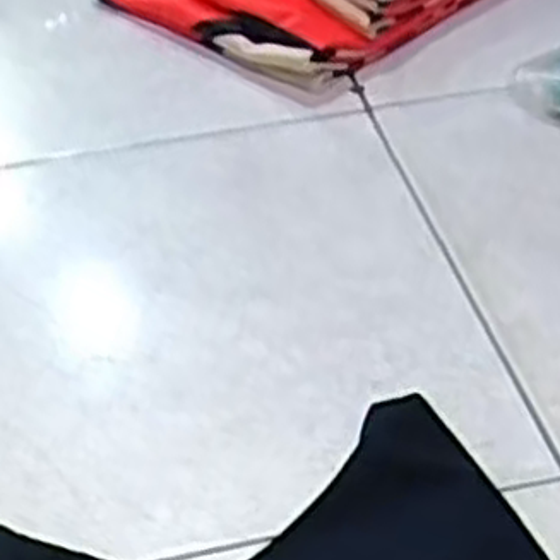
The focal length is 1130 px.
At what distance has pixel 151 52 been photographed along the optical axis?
97.5 cm

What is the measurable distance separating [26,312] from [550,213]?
37.0 cm

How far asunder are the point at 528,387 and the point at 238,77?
15.18 inches

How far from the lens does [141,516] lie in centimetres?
62.2

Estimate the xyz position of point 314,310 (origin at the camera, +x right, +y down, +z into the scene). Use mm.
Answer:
(22, 20, 732)

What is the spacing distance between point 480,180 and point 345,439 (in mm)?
272

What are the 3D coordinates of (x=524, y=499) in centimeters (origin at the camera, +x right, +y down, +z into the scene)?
(13.5, 12.1, 61.8)

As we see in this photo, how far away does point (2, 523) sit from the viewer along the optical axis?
1.975ft

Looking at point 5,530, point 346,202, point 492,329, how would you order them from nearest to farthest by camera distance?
point 5,530 → point 492,329 → point 346,202

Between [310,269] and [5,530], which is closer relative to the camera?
[5,530]

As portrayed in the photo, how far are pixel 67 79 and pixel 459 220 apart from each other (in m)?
0.36

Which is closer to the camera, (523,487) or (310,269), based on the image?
(523,487)

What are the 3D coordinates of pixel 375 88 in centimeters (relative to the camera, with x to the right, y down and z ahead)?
(7.7, -15.3, 91.1)

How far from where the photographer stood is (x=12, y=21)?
3.346 ft

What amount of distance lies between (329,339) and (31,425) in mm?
193

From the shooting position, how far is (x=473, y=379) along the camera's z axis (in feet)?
2.24

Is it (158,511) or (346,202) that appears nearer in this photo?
(158,511)

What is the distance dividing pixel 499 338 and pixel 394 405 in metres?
0.10

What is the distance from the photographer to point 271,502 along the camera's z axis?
62.8 centimetres

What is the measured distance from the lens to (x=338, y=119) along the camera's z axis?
894 millimetres

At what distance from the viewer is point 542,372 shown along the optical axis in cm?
69.3

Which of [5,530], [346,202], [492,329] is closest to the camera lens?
[5,530]

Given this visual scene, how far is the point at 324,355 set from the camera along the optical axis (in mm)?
712
